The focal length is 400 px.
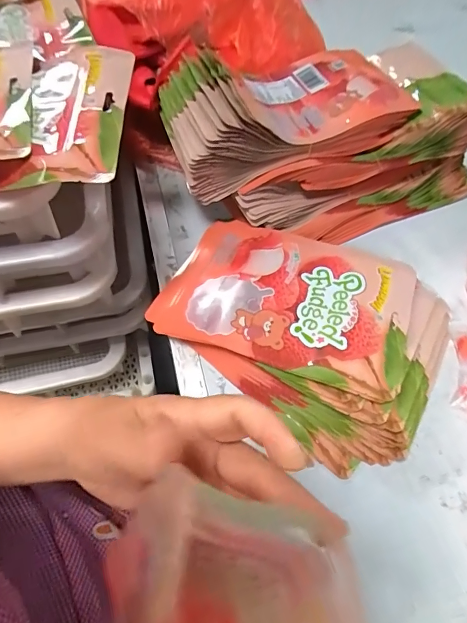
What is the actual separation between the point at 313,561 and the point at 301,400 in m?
0.20

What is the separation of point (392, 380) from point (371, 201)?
0.24 meters

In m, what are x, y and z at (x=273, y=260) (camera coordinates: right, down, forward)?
(0.042, -0.053, 0.418)

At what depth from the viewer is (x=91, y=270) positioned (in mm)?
416

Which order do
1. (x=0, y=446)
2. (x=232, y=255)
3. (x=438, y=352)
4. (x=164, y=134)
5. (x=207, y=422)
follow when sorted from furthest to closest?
(x=164, y=134)
(x=232, y=255)
(x=438, y=352)
(x=0, y=446)
(x=207, y=422)

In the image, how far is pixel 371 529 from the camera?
1.069 ft

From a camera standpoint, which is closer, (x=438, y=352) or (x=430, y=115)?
(x=438, y=352)

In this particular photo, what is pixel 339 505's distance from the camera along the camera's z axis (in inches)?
13.10

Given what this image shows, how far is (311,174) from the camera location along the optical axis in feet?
1.44

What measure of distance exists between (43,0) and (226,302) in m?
0.35

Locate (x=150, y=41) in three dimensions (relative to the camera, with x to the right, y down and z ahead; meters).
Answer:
(-0.098, -0.319, 0.475)

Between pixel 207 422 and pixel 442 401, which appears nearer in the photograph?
pixel 207 422

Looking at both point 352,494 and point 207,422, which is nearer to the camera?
point 207,422

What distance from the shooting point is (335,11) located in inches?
34.80

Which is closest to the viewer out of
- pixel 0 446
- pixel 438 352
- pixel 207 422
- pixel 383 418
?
pixel 207 422

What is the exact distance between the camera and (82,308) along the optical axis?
0.46 meters

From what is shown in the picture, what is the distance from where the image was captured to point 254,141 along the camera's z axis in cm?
40.2

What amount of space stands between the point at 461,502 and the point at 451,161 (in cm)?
38.9

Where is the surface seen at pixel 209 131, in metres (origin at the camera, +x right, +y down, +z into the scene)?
(-0.023, -0.178, 0.396)

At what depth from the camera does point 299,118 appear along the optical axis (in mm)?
452

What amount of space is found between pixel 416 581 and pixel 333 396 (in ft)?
0.49

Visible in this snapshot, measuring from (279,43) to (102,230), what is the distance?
365mm

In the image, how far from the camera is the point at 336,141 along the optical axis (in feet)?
1.42
